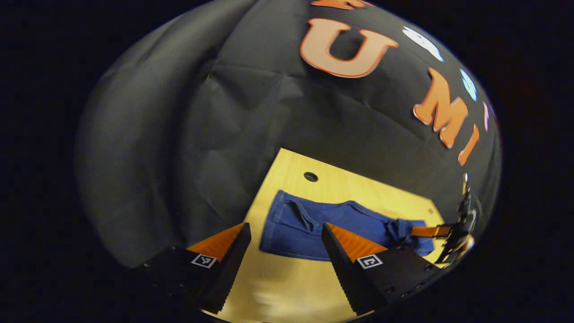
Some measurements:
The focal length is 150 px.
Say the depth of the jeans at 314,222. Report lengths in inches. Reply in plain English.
The camera is separated from the jeans at 314,222 by 12.4 inches.
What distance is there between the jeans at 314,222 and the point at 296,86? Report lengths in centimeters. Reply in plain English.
The vector from the jeans at 314,222 to the point at 296,86 has a length of 48.5 centimeters.
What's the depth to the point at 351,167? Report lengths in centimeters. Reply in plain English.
Seen from the camera, the point at 351,167 lies at a depth of 60.6 centimeters.
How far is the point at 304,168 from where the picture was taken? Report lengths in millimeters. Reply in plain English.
In camera coordinates, the point at 304,168 has a depth of 531 millimeters.
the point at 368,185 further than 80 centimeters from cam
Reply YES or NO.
NO
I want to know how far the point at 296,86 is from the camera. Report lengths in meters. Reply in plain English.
Seen from the camera, the point at 296,86 lies at a depth of 0.437 meters.
